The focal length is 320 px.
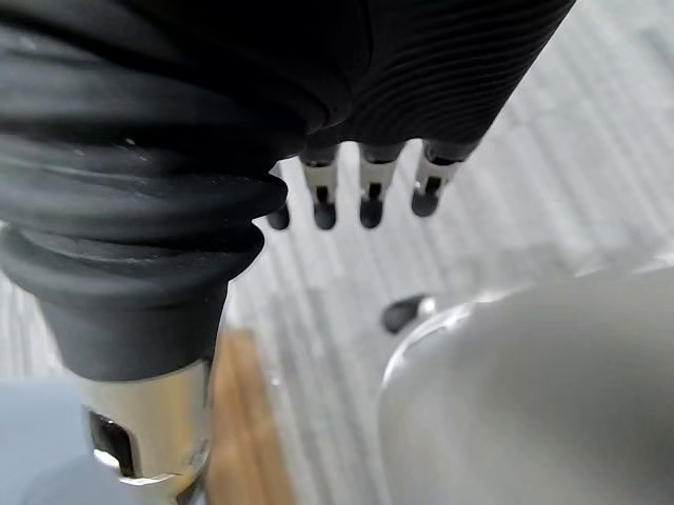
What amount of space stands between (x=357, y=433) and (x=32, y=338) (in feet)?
3.75

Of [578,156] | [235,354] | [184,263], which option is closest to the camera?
[184,263]

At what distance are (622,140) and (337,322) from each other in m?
0.54

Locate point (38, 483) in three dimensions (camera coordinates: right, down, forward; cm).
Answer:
(-31.0, 23.1, 33.2)

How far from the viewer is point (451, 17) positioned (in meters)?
0.07

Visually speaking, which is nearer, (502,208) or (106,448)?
(106,448)

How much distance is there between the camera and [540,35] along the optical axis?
7.8 centimetres

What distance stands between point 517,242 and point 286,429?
0.55m

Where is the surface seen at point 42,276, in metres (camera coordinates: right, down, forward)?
(-0.051, 0.002, 0.057)

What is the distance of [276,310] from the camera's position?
68.8cm

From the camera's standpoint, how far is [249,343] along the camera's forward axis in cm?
70.8

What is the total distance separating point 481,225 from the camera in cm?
53.7

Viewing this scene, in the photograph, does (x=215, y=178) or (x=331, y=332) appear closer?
(x=215, y=178)

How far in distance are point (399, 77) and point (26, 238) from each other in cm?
8.9

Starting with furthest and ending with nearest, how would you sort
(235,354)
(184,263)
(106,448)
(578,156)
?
(235,354) → (578,156) → (106,448) → (184,263)

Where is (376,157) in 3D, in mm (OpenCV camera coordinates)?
(20, -47, 138)

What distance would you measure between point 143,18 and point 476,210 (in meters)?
0.57

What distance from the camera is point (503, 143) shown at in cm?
54.1

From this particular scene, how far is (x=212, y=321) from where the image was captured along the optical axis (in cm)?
6.8

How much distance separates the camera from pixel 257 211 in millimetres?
72

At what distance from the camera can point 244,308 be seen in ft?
2.37

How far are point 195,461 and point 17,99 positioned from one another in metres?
0.10

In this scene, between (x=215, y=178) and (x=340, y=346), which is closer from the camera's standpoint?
(x=215, y=178)
